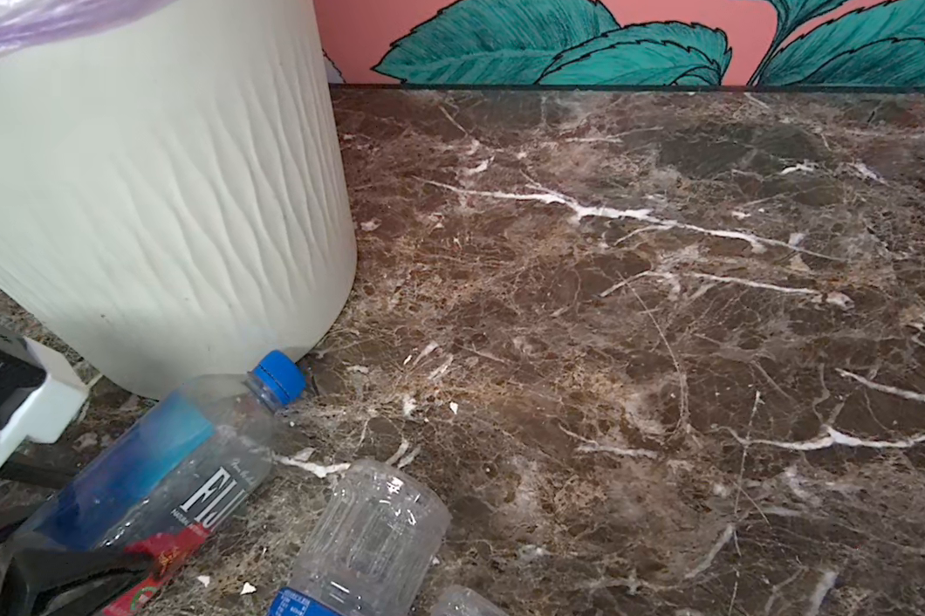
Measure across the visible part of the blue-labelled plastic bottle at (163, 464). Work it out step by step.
Physical size ≈ 7.2 cm
Edges: (129, 430), (221, 522)
Size in the image = √((221 − 129)² + (522 − 430)²) = 130 px
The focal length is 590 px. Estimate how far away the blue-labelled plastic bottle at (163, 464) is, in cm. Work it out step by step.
Distance = focal length × physical size ÷ size in the image = 590 × 7.2 ÷ 130 = 32.7 cm
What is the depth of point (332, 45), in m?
0.59
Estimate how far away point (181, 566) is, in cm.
34.6
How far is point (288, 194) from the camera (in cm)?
33.1
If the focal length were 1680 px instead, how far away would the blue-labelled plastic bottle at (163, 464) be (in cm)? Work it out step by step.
Distance = focal length × physical size ÷ size in the image = 1680 × 7.2 ÷ 130 = 93.0 cm
